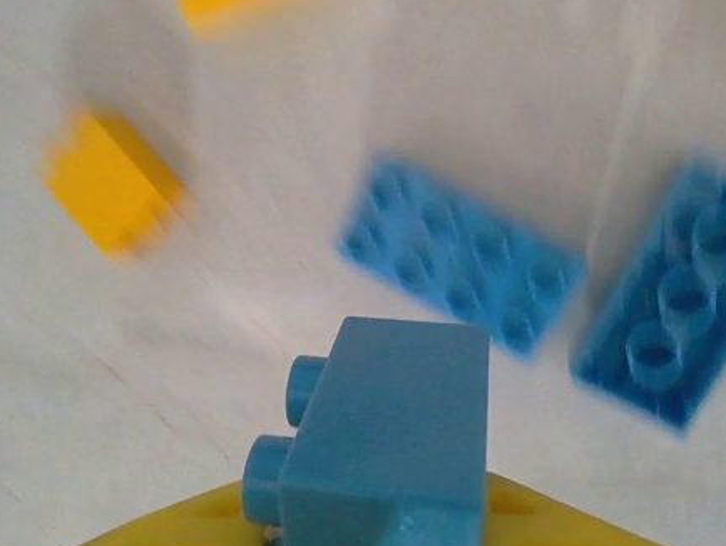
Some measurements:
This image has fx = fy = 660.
### Can you tell how far the small blue lego seen at (388, 463) is from the camera?
roughly 6.7 cm

### Let me know the depth of the surface at (275, 504).
roughly 6.9 cm

### The surface at (25, 305): how much farther than the surface at (273, 138)?
roughly 4.3 cm

### whether the surface at (156, 411) is farther from the viewer than the surface at (405, 101)
True or false?
true

### Estimate how far from the lens the surface at (420, 139) is.
roughly 19.4 cm

### Please report the distance between the lens and the surface at (516, 164).
roughly 18.8 cm

### I want to know how far the small blue lego seen at (388, 463) is from the surface at (25, 305).
roughly 22.5 cm

